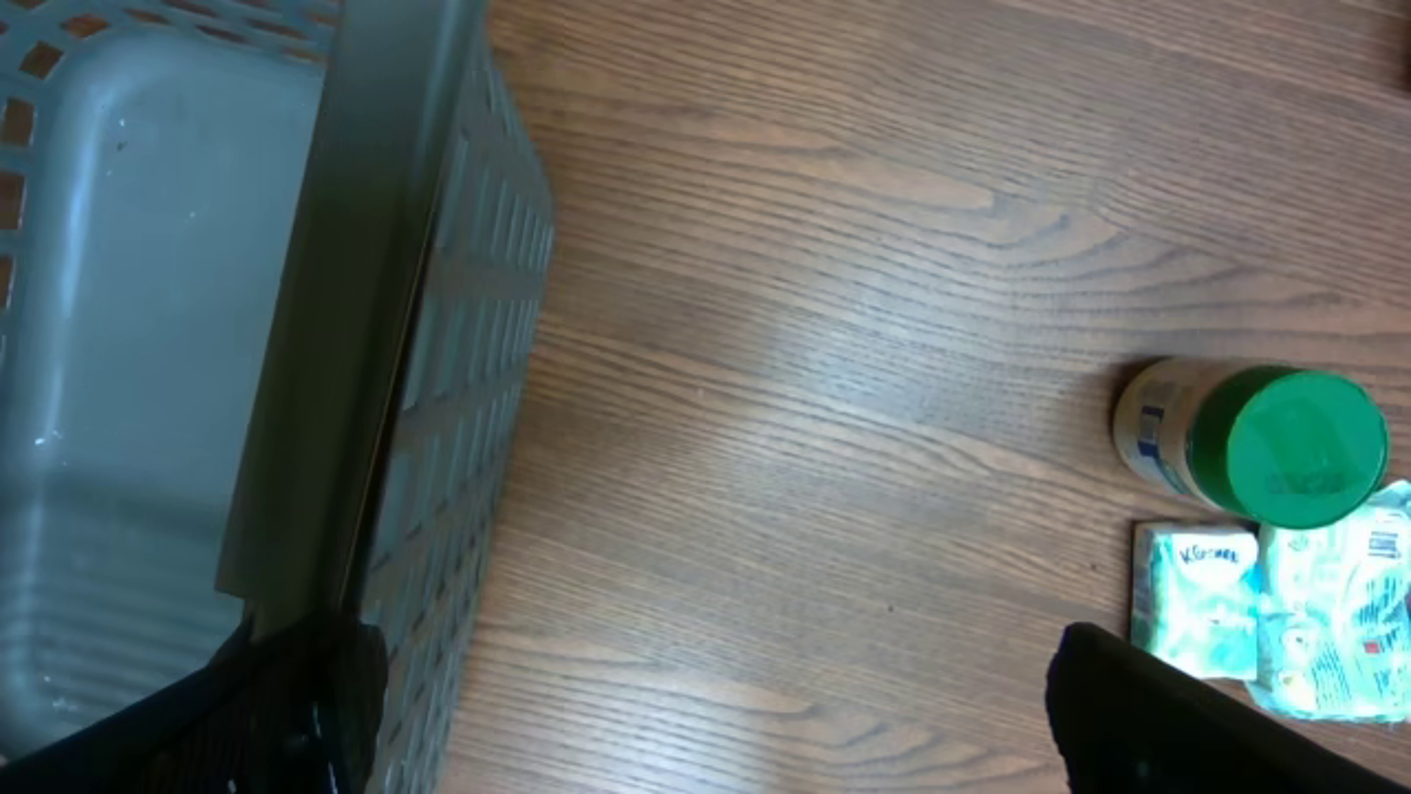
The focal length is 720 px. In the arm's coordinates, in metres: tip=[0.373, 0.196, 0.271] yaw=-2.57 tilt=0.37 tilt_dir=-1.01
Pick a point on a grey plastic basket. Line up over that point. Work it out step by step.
Grey plastic basket: at (276, 188)
Spot straight below the gripper: (703, 416)
Error right in the image: about -0.211 m
Error up in the image: about 0.112 m
Image right, in the arm's axes = (cos(yaw), sin(yaw)) = (cos(-2.57), sin(-2.57)) = (-0.841, -0.541)
Image up, in the arm's axes = (-sin(yaw), cos(yaw)) = (0.541, -0.841)
Move = error right * image right + error up * image up = -0.211 * (-0.841, -0.541) + 0.112 * (0.541, -0.841) = (0.238, 0.020) m
New position = tip + move = (0.373, 0.196) + (0.238, 0.020) = (0.611, 0.216) m
Distance to move = sqrt(0.238^2 + 0.020^2) = 0.239 m
Lined up before the move (within 0.02 m)? 0.239 >= 0.02, so no
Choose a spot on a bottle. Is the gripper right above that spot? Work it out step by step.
Bottle: at (1257, 437)
Spot straight below the gripper: (703, 416)
Error right in the image: about 0.224 m
Error up in the image: about 0.004 m
Image right, in the arm's axes = (cos(yaw), sin(yaw)) = (cos(-2.57), sin(-2.57)) = (-0.841, -0.541)
Image up, in the arm's axes = (-sin(yaw), cos(yaw)) = (0.541, -0.841)
Move = error right * image right + error up * image up = 0.224 * (-0.841, -0.541) + 0.004 * (0.541, -0.841) = (-0.186, -0.125) m
New position = tip + move = (0.373, 0.196) + (-0.186, -0.125) = (0.187, 0.071) m
Distance to move = sqrt((-0.186)^2 + (-0.125)^2) = 0.224 m
Lined up (within 0.02 m)? 0.224 >= 0.02, so no
